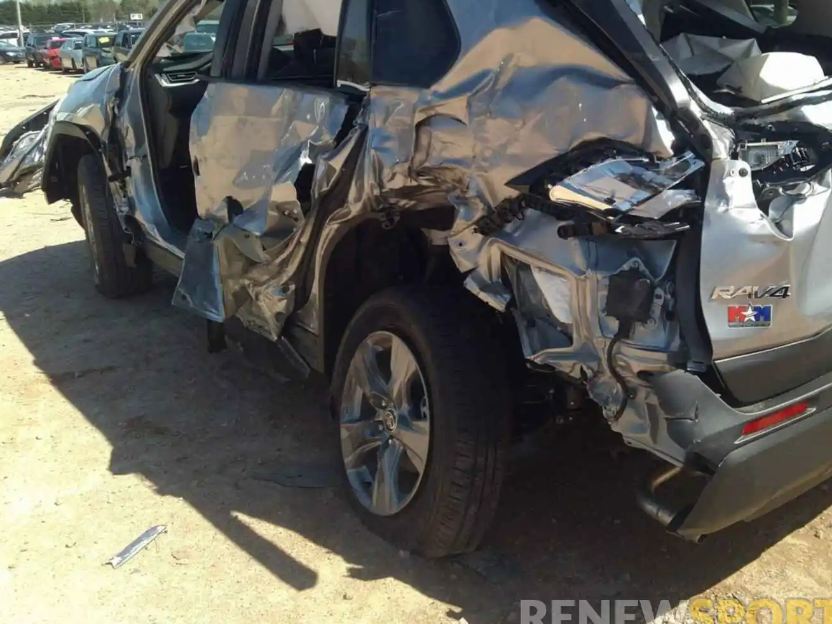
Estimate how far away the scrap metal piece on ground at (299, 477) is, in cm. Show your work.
Endpoints: (250, 475), (338, 475)
Real size ≈ 35.3 cm
Apparent size = 338 − 250 = 88 px
Focal length ≈ 850 px
Distance from the camera = focal length × real size / apparent size = 850 × 35.3 / 88 = 341.0 cm
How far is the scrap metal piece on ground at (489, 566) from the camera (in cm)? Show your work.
Endpoints: (455, 560), (516, 575)
Real size ≈ 20.9 cm
Apparent size = √((516 − 455)² + (575 − 560)²) = 63 px
Distance from the camera = focal length × real size / apparent size = 850 × 20.9 / 63 = 282.0 cm
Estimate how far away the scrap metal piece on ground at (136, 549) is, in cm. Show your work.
Endpoints: (110, 567), (164, 524)
Real size ≈ 23.7 cm
Apparent size = √((164 − 110)² + (567 − 524)²) = 69 px
Distance from the camera = focal length × real size / apparent size = 850 × 23.7 / 69 = 292.0 cm
